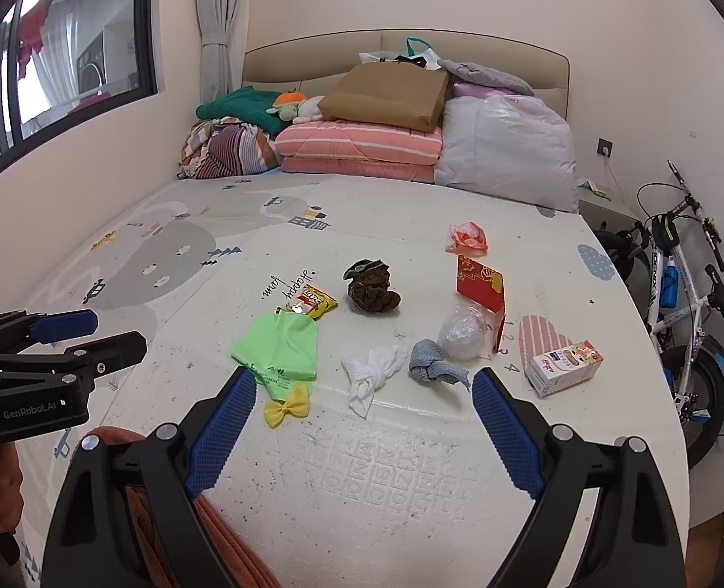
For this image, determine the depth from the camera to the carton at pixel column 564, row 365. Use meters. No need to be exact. From the lens, the carton at pixel column 564, row 365 is about 0.34 meters away.
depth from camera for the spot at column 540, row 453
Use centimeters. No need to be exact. The spot at column 540, row 453 sits 7 centimeters from the camera.
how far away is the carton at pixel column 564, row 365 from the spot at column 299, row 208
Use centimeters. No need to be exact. Between the spot at column 299, row 208 and the carton at pixel column 564, row 365, the distance is 70 centimeters.
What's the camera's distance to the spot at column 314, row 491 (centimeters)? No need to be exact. The depth of the spot at column 314, row 491 is 28 centimeters.
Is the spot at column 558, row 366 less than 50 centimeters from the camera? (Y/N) Y
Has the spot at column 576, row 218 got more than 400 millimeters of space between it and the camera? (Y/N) Y
